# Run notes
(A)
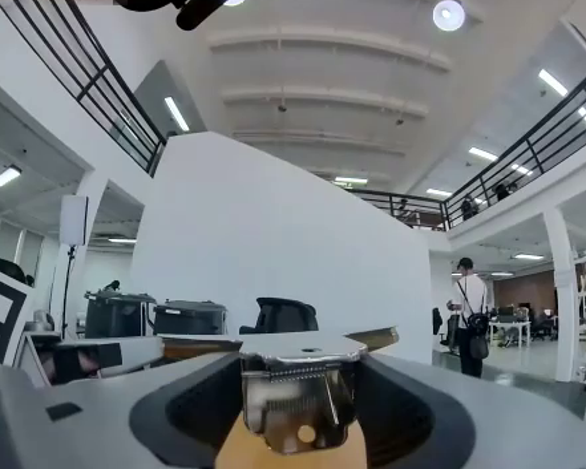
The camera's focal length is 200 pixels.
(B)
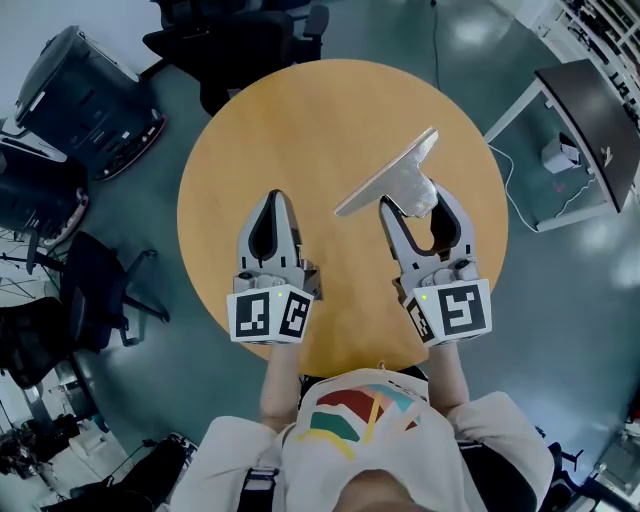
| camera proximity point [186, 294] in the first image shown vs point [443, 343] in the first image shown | point [186, 294] in the first image shown |
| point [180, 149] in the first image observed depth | 300 centimeters |
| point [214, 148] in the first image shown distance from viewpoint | 298 centimeters |
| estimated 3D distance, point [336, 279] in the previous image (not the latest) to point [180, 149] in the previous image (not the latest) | 316 centimeters |
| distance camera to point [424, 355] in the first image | 198 centimeters |
